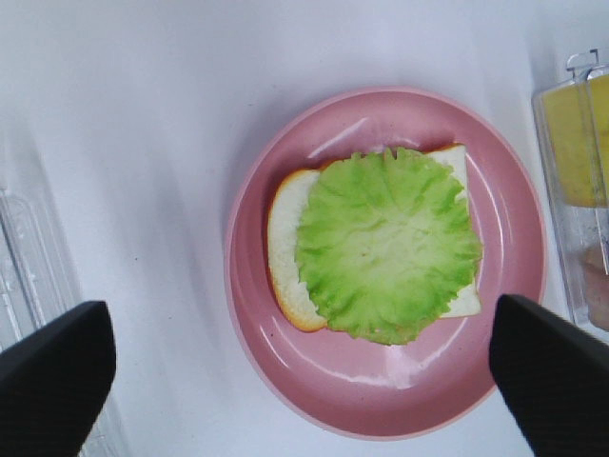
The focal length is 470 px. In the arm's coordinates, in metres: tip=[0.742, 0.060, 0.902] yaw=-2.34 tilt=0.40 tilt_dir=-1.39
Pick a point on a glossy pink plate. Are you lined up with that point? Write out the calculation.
Glossy pink plate: pixel (381, 412)
Where the gripper would land: (234, 253)
Offset right in the picture ≈ 0.092 m
Offset up in the picture ≈ -0.101 m
Picture right, in the arm's axes = (cos(yaw), sin(yaw)) = (cos(-2.34), sin(-2.34)) = (-0.696, -0.718)
Picture up, in the arm's axes = (-sin(yaw), cos(yaw)) = (0.718, -0.696)
Move = offset right * picture right + offset up * picture up = 0.092 * (-0.696, -0.718) + (-0.101) * (0.718, -0.696) = (-0.137, 0.004) m
Target = tip + move = (0.742, 0.060) + (-0.137, 0.004) = (0.605, 0.064) m
Length of the move = sqrt((-0.137)^2 + 0.004^2) = 0.137 m
Lined up (within 0.02 m)? 0.137 >= 0.02, so no
